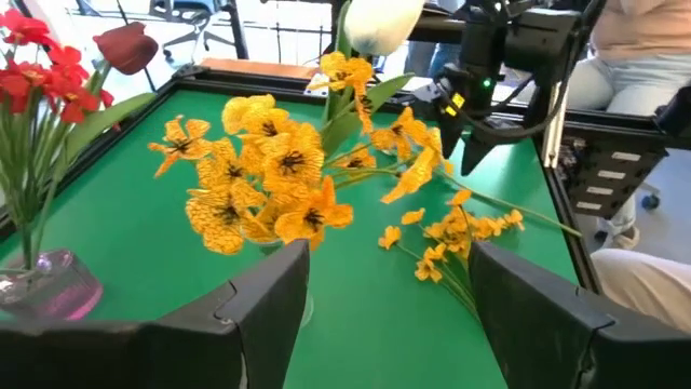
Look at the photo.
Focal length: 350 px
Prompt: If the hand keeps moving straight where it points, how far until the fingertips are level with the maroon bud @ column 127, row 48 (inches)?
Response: 8.9 in

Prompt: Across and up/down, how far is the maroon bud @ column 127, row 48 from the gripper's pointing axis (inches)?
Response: left 7.9 in / up 2.9 in

